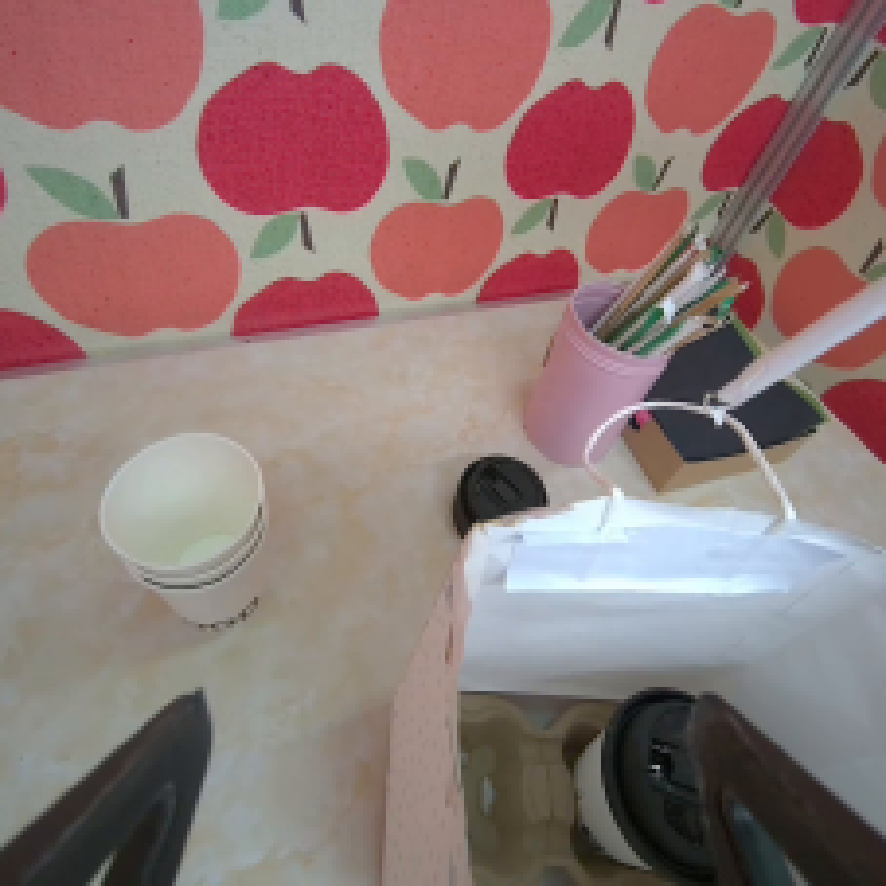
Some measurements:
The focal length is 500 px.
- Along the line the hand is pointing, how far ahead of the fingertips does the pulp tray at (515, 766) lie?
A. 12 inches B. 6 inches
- B.
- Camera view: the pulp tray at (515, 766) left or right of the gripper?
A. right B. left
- A.
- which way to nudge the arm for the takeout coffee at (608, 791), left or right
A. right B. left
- A.
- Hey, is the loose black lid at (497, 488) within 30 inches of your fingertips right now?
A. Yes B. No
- A.
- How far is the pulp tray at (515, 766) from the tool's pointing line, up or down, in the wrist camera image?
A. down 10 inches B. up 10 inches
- A.
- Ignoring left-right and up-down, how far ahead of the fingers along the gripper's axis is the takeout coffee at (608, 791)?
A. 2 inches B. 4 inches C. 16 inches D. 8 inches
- B.
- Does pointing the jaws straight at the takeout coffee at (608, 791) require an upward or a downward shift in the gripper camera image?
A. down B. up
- A.
